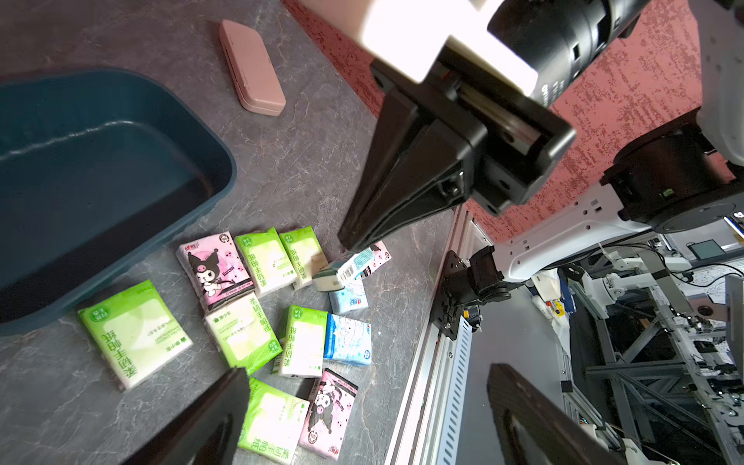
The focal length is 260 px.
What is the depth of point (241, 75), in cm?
42.2
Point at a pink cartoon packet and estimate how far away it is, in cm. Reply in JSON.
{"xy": [210, 260], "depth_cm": 28.5}
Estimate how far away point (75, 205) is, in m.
0.255
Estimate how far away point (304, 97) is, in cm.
54.0
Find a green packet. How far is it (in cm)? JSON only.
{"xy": [135, 330], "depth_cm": 22.8}
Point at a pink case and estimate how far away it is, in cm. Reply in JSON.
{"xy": [254, 76], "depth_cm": 43.6}
